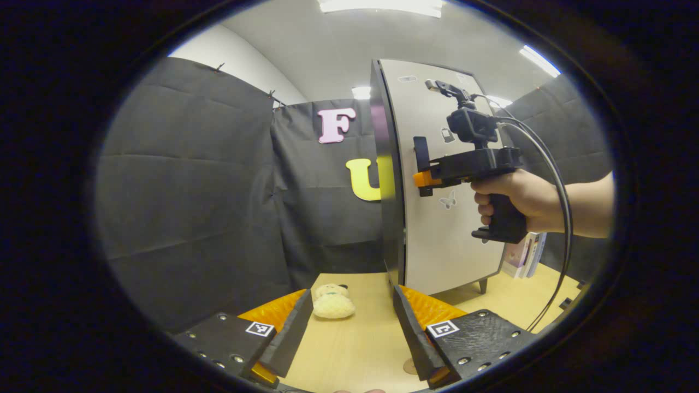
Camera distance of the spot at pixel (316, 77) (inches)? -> about 96.8 inches
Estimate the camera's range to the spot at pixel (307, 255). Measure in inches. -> about 44.6 inches
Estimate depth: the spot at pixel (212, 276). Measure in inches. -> about 23.9 inches
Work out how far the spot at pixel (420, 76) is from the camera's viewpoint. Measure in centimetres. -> about 37.9 centimetres
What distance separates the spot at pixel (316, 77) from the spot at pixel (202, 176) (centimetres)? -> about 304.8 centimetres
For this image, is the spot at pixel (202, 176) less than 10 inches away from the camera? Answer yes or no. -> no
